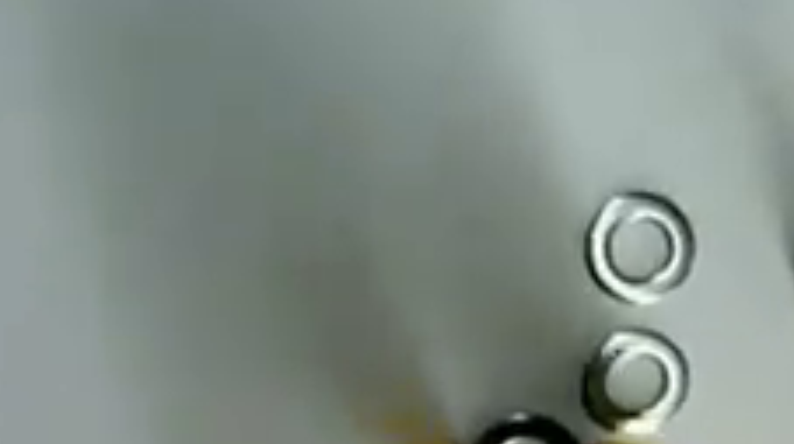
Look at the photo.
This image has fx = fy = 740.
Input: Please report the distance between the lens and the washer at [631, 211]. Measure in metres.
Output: The washer at [631, 211] sits about 0.125 metres away.
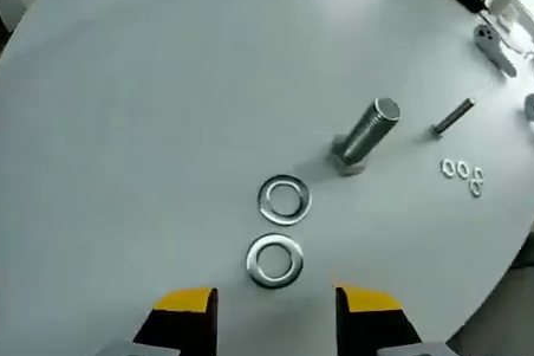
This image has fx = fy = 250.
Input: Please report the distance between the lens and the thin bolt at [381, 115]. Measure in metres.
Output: The thin bolt at [381, 115] sits about 0.127 metres away.
